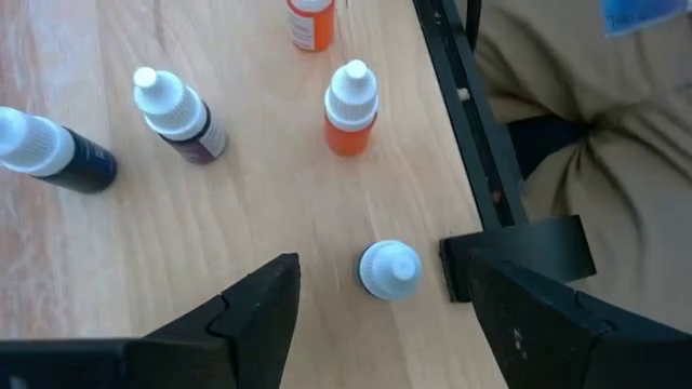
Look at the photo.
**If this photo were printed on thin paper and viewed from the front, which side would the black frame rail at (466, 119) be on, right or left?**
Right.

**To place a cup beside the orange bottle at (351, 106) on the side away from the black frame rail at (466, 119), should it go right or left of the orange bottle at (351, 106) in the image?**
Left.

**In a NumPy image array indexed as img[row, col] with row 0 at the top, is the row index of the white-capped bottle at (389, 269) larger than that of the black frame rail at (466, 119)?**
Yes.

**Using screen coordinates where y increases downward, is the dy needed to move a cursor from the orange bottle at (351, 106) to the white-capped bottle at (389, 269) negative or positive?**
Positive.

